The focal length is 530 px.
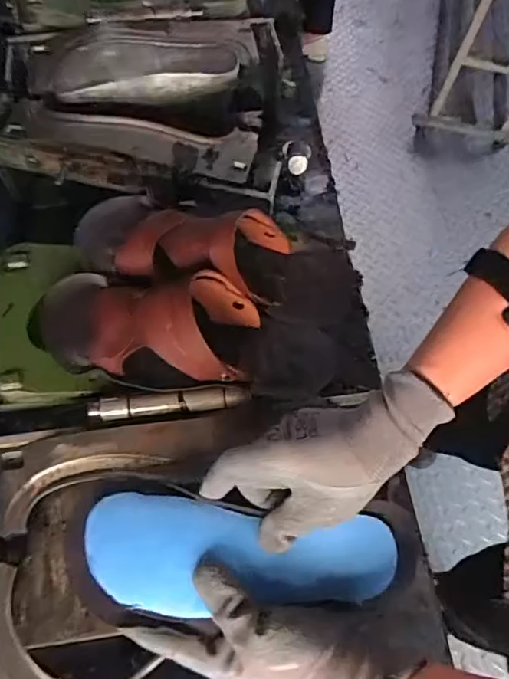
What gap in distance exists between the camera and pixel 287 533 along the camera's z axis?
1.263ft

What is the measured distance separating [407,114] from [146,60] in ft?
4.861

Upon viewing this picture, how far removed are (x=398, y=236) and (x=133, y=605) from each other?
4.809ft

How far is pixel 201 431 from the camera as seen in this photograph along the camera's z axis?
0.461 meters

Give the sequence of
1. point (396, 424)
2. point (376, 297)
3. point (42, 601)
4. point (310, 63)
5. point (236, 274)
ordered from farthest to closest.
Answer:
point (310, 63)
point (376, 297)
point (42, 601)
point (236, 274)
point (396, 424)

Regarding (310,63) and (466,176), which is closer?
(466,176)

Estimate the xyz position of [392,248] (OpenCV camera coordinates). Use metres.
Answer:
(0.423, -0.278, 1.618)

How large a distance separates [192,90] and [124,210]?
264 mm

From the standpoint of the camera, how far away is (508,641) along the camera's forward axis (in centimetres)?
32.7

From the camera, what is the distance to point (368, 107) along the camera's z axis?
1949 mm

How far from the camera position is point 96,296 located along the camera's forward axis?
1.663ft

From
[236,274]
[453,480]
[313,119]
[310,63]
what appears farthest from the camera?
[310,63]

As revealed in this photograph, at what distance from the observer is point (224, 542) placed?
40.1 centimetres

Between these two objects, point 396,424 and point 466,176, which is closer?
point 396,424

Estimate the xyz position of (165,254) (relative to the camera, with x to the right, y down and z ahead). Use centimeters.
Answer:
(-8.3, -7.9, 49.5)

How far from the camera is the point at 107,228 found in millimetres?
548

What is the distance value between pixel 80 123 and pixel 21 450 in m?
0.406

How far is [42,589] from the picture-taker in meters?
0.553

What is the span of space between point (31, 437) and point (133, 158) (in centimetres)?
34.5

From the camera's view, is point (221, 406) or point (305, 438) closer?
point (305, 438)

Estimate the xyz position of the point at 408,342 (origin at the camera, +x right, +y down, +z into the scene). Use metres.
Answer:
(0.418, 0.009, 1.438)

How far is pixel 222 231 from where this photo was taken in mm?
479

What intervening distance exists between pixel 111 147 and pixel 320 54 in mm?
1750
